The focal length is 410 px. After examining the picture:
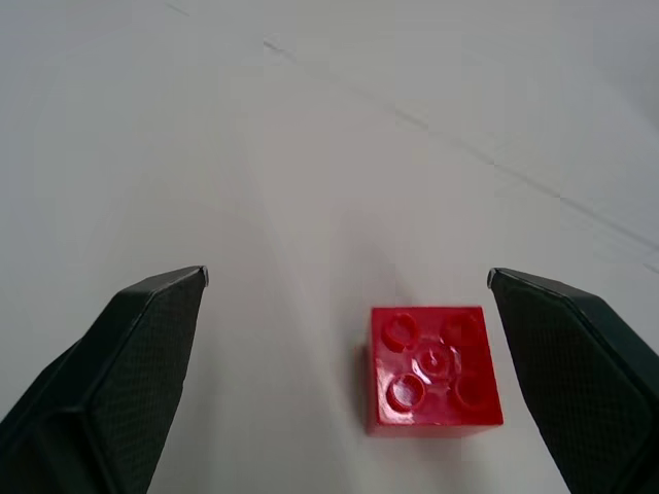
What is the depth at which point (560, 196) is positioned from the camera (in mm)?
182

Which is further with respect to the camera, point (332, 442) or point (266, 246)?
point (266, 246)

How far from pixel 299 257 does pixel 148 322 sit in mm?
93

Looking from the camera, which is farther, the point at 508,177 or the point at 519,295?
the point at 508,177

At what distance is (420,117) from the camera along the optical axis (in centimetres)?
21.0

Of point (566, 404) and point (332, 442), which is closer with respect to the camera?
point (566, 404)

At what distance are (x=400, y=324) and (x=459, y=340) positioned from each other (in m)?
0.017

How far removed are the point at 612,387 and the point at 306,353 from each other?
0.310 feet

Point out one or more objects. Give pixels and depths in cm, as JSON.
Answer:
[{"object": "small red studded plastic brick", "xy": [435, 371], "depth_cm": 10.8}]

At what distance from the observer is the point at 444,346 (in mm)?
111

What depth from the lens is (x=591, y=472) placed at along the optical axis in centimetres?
6.4

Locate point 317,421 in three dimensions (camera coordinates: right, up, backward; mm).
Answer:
(-2, -56, -128)

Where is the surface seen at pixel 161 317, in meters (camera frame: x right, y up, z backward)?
(-0.030, -0.013, -0.074)

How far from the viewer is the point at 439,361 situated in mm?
109

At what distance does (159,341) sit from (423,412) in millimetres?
68

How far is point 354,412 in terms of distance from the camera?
0.130m

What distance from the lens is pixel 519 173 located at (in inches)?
7.43

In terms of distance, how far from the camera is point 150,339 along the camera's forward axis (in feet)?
0.229
